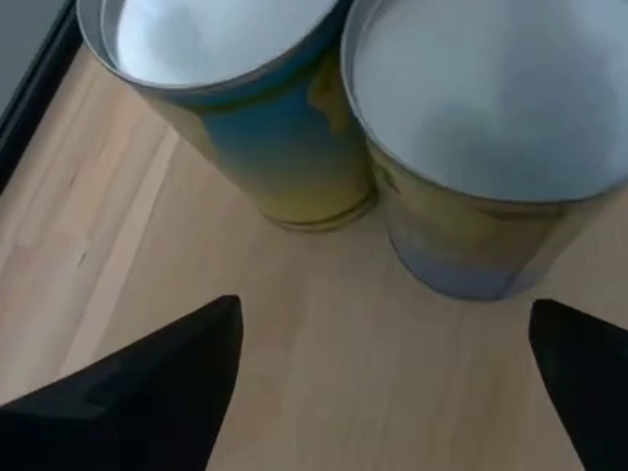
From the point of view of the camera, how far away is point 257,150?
12.4cm

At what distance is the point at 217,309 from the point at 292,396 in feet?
0.284

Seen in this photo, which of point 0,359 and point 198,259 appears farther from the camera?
point 0,359

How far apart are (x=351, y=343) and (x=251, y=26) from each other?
0.372ft

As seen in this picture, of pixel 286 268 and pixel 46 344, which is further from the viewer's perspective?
pixel 46 344

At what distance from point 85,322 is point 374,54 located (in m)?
0.352

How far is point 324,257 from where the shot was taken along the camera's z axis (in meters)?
0.184

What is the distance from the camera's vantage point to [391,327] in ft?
0.556

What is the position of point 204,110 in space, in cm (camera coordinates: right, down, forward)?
(-2.4, -2.8, 10.6)

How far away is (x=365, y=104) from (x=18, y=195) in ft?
1.420

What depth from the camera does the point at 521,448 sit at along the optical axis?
0.147 metres

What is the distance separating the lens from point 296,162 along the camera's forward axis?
5.21 inches

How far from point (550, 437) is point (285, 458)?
0.299 feet

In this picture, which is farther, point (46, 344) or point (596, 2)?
point (46, 344)

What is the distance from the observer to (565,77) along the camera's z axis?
0.081 metres

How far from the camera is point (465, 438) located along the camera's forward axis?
5.99 inches

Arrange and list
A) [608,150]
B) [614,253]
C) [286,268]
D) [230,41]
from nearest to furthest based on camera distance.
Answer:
[608,150]
[230,41]
[286,268]
[614,253]

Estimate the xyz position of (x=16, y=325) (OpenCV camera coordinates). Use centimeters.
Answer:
(-23.5, 7.2, 38.8)

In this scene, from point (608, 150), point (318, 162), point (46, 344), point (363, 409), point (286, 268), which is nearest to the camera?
point (608, 150)

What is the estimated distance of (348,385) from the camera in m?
0.168

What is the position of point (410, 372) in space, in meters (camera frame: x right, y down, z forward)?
(0.035, 0.049, 0.163)

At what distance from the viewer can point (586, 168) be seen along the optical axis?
77 mm

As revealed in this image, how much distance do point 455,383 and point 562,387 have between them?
0.070 m
